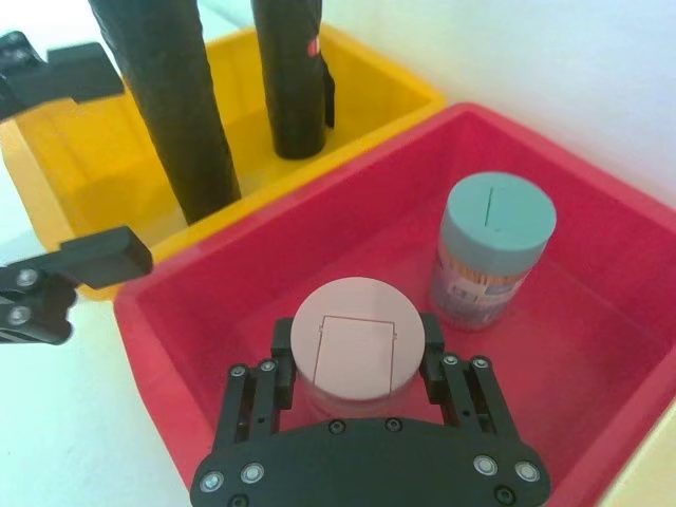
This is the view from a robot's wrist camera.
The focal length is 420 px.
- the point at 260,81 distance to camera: 34.9 centimeters
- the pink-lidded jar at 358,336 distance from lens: 15.3 centimeters
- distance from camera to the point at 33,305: 10.3 centimeters
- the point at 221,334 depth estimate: 23.9 centimeters
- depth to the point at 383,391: 14.4 centimeters
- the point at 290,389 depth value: 14.7 centimeters
